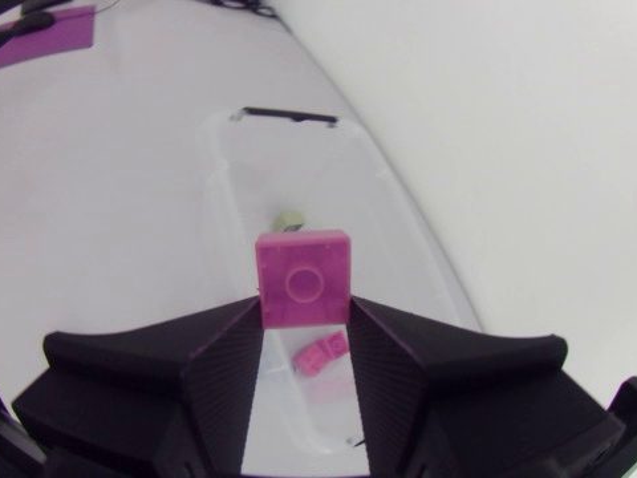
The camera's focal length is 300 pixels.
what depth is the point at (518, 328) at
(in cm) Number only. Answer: 50.9
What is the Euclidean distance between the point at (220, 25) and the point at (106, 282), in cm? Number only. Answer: 68.1
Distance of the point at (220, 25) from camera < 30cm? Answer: No.
